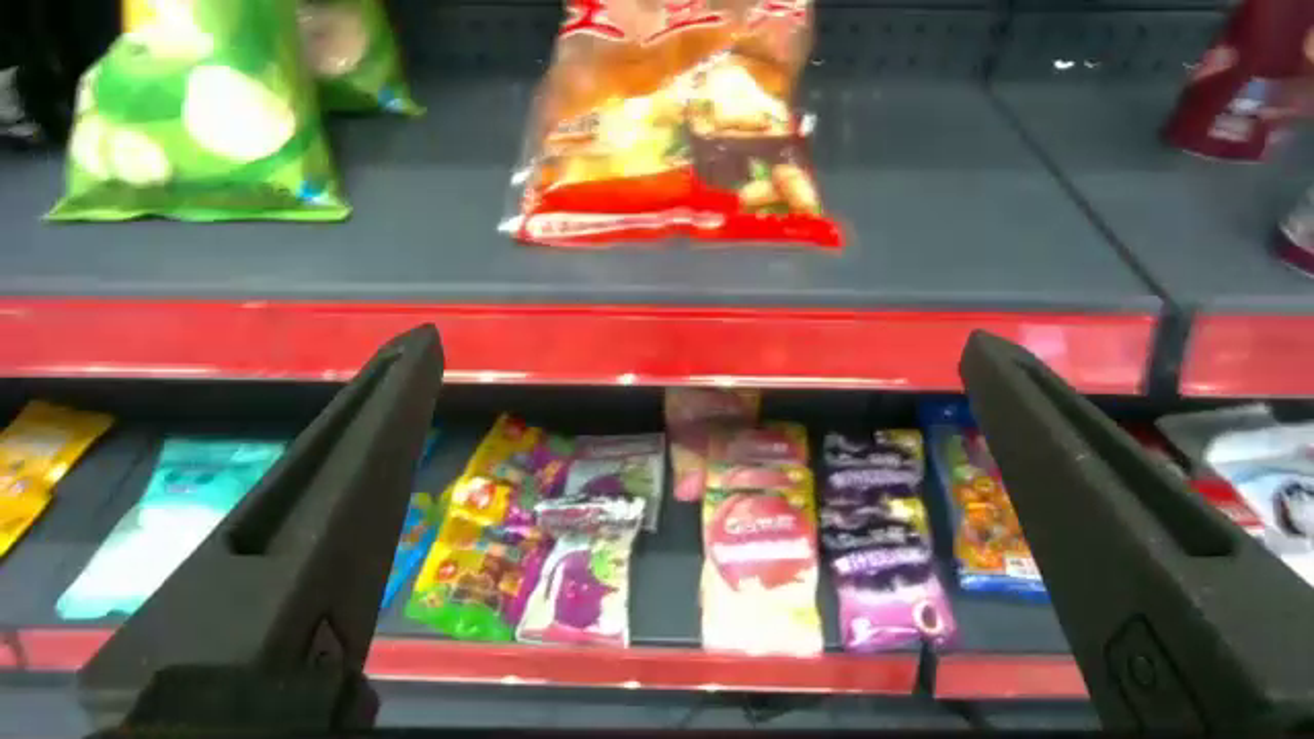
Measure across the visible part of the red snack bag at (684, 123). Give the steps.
Real size ~ 14.9 cm
Edge pixels: (531, 122), (802, 124)
Size in the image = sqrt((802 - 531)**2 + (124 - 122)**2) = 271 px
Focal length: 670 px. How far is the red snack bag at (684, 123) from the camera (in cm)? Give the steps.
Distance = focal length * real size / size in the image = 670 * 14.9 / 271 = 36.8 cm
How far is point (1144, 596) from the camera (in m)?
0.08
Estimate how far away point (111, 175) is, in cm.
37.5
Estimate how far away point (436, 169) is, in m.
0.43
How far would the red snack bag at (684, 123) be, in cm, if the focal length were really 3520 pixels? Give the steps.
Distance = focal length * real size / size in the image = 3520 * 14.9 / 271 = 193.5 cm
